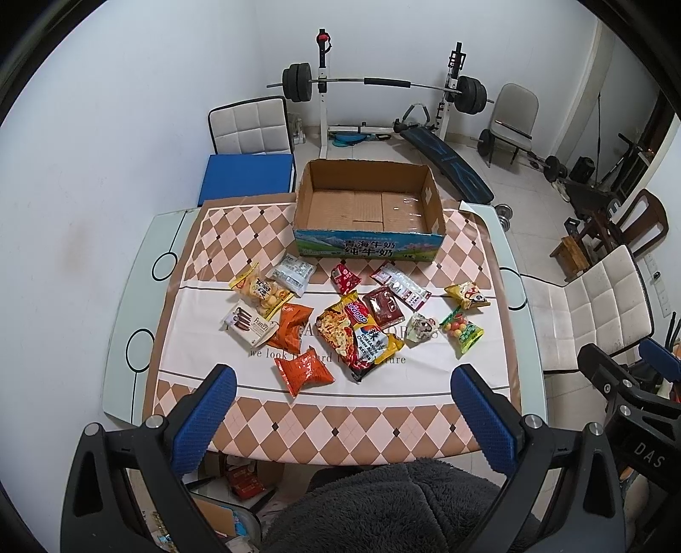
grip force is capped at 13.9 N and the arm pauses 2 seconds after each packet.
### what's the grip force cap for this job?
13.9 N

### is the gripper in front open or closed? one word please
open

### How much distance separates the camera from the large noodle packet at column 362, row 336 in cm? Use a full sentence.
The large noodle packet at column 362, row 336 appears at a camera distance of 49 cm.

### What's the distance from my viewpoint to the orange packet at column 303, row 371 in cm? Use a full sentence.
The depth at the orange packet at column 303, row 371 is 46 cm.

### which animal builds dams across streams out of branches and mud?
Beavers build dams out of branches and mud.

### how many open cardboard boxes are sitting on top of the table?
There is one open cardboard box on the table.

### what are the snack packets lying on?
They're on a table covered with a brown and white patterned tablecloth.

